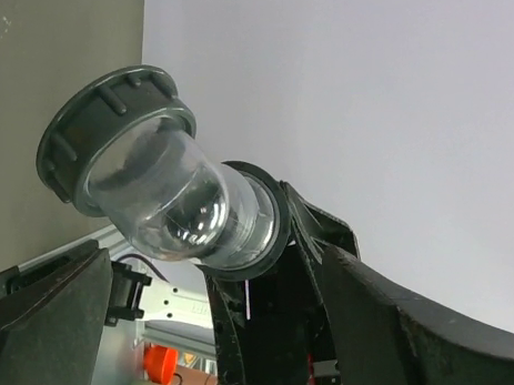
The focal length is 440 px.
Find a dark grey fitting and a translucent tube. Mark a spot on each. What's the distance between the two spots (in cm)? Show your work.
Dark grey fitting: pixel (121, 156), depth: about 16.3 cm
Translucent tube: pixel (182, 206), depth: about 16.0 cm
Difference in the image plane: about 3.0 cm
Depth difference = 16.3 - 16.0 = 0.3 cm
Straight-line distance = sqrt(difference in the image plane^2 + depth difference^2) = sqrt(3.0^2 + 0.3^2) = 3.0 cm
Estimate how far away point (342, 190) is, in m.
0.775
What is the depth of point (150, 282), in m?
0.603
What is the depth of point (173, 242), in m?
0.162
